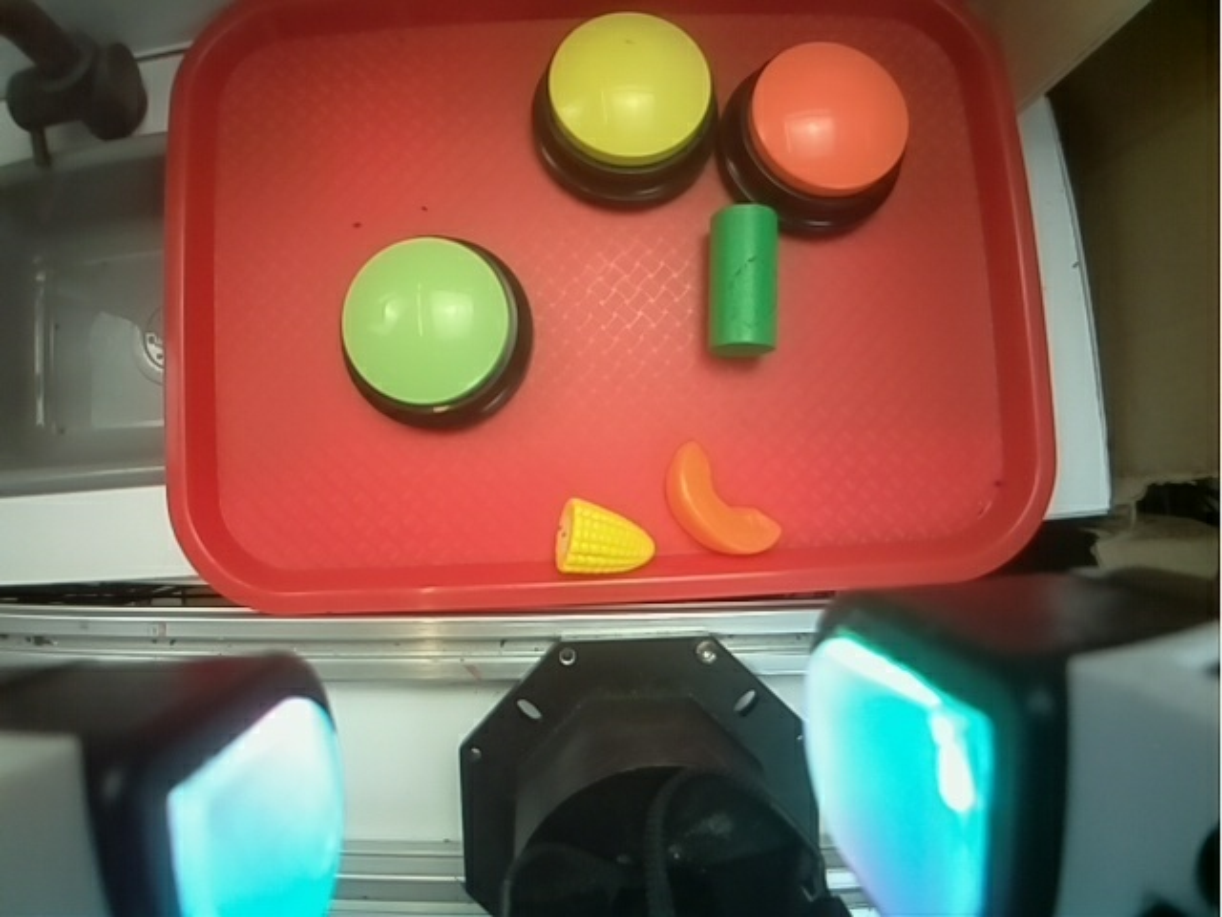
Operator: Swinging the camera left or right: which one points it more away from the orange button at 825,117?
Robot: left
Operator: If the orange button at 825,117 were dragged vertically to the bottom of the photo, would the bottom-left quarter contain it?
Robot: no
